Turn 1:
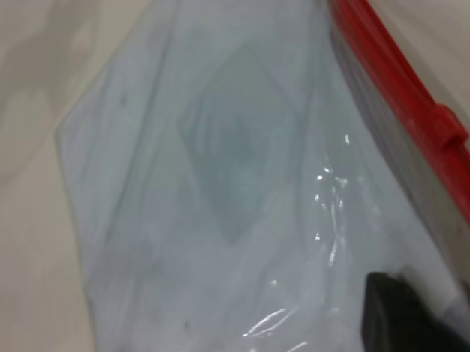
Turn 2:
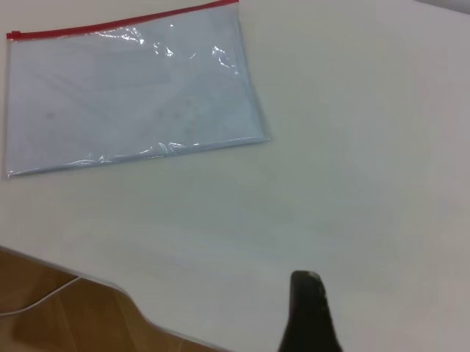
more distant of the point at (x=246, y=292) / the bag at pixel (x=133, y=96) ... the bag at pixel (x=133, y=96)
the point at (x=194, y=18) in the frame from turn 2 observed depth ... 65 cm
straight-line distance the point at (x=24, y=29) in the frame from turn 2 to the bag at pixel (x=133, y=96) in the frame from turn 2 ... 20 cm
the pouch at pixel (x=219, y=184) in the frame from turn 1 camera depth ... 24 cm
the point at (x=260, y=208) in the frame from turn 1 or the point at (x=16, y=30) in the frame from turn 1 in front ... the point at (x=260, y=208) in the frame from turn 1
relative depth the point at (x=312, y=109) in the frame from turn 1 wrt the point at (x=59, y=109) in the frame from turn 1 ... -18 cm
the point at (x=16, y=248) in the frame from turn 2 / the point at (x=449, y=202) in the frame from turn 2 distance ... 49 cm
